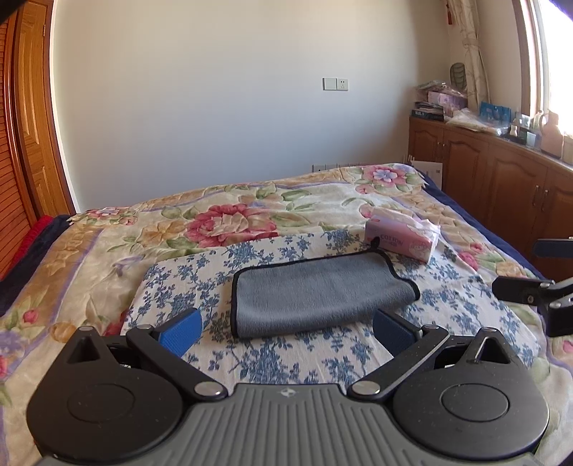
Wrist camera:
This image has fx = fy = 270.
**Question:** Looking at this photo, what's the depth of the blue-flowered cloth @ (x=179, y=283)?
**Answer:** It's 49.7 cm away.

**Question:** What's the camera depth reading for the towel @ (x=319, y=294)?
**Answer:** I'd say 43.7 cm.

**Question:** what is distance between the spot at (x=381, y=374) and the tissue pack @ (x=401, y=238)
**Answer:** Just about 50.2 cm.

